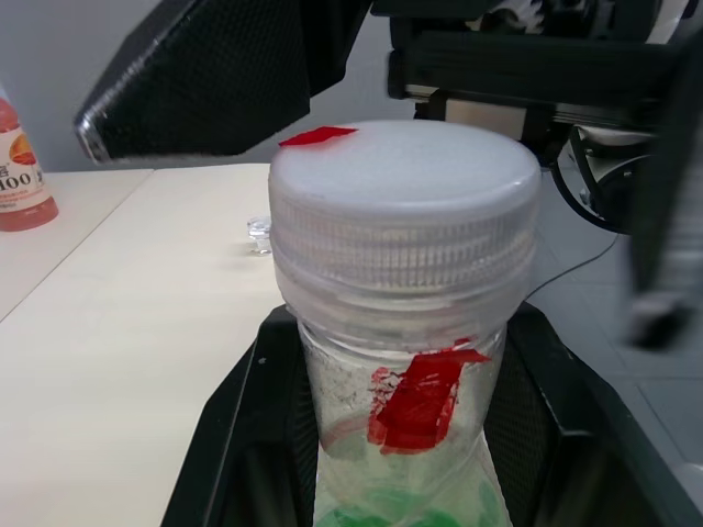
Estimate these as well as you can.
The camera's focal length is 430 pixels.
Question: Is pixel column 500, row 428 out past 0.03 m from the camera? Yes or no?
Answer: yes

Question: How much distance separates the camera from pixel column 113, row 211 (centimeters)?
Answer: 51 cm

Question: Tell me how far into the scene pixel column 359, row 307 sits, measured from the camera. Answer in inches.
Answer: 2 in

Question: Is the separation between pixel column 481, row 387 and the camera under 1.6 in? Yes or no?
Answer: no

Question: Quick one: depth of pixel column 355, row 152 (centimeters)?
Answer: 6 cm

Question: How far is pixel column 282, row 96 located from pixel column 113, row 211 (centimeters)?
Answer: 51 cm

